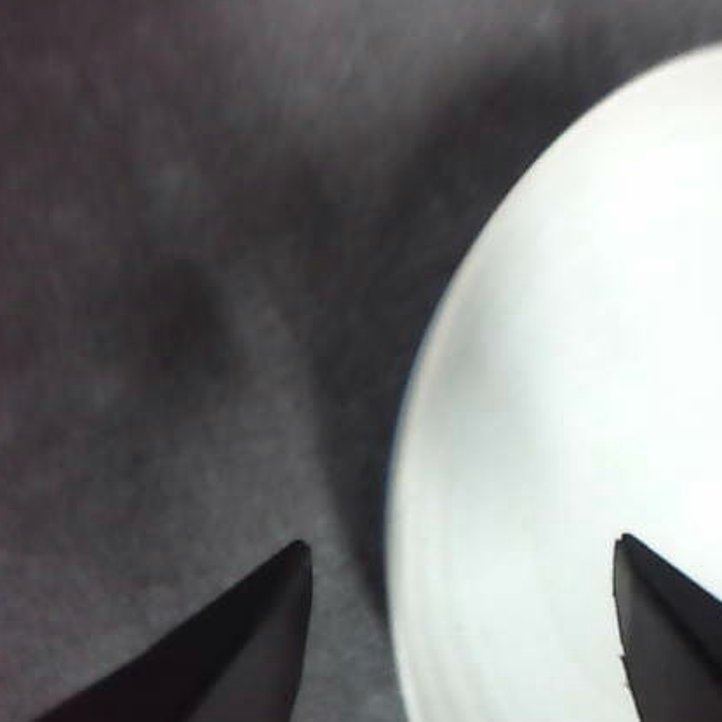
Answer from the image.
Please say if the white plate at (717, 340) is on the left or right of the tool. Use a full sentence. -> The side of the gripper that the white plate at (717, 340) is on is the right.
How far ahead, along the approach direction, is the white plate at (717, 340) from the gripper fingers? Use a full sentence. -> The axial distance from the jaws to the white plate at (717, 340) is 8.6 centimeters.
